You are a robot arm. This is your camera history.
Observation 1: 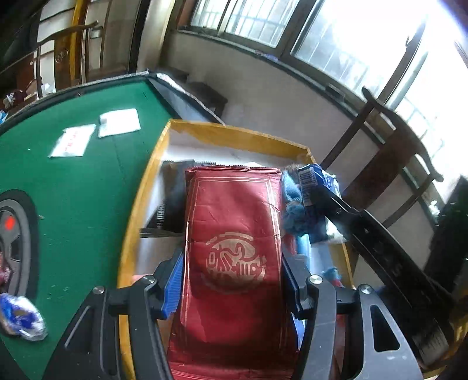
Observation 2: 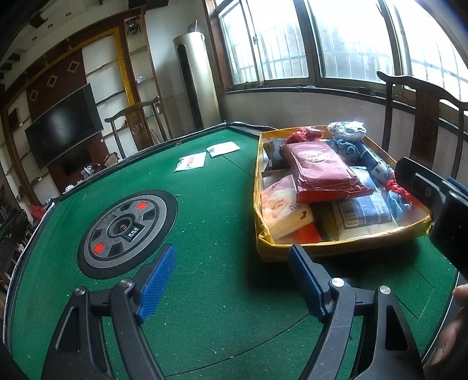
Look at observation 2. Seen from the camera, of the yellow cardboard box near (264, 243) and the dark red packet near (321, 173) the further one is the dark red packet.
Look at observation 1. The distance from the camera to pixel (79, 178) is 180 mm.
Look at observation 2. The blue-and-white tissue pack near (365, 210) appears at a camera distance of 160 mm.
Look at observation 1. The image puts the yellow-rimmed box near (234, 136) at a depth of 252 mm.
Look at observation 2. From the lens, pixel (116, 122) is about 1825 mm away.
